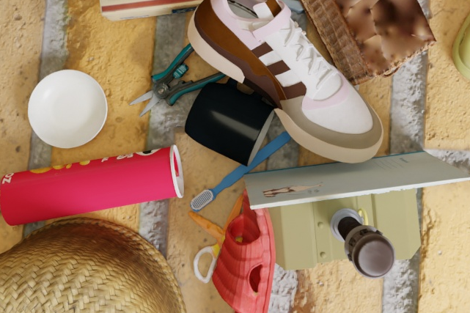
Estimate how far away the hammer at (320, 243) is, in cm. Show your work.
Edge pixels: (275, 240), (419, 221)
Actual size across the line of sight ≈ 16.3 cm
Size in pixels = sqrt((419 - 275)^2 + (240 - 221)^2) = 145 px
Focal length ≈ 670 px
Distance = focal length * actual size / size in pixels = 670 * 16.3 / 145 = 75.3 cm
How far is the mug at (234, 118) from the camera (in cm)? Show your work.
Edge pixels: (193, 101), (265, 137)
Actual size across the line of sight ≈ 10.5 cm
Size in pixels = sqrt((265 - 193)^2 + (137 - 101)^2) = 80 px
Distance = focal length * actual size / size in pixels = 670 * 10.5 / 80 = 87.9 cm
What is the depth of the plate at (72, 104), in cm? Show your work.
Edge pixels: (27, 109), (107, 109)
Actual size across the line of sight ≈ 10.8 cm
Size in pixels = 107 - 27 = 80 px
Distance = focal length * actual size / size in pixels = 670 * 10.8 / 80 = 90.5 cm
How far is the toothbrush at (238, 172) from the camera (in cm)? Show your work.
Edge pixels: (190, 208), (289, 135)
Actual size across the line of sight ≈ 16.7 cm
Size in pixels = sqrt((289 - 190)^2 + (208 - 135)^2) = 123 px
Distance = focal length * actual size / size in pixels = 670 * 16.7 / 123 = 91.0 cm
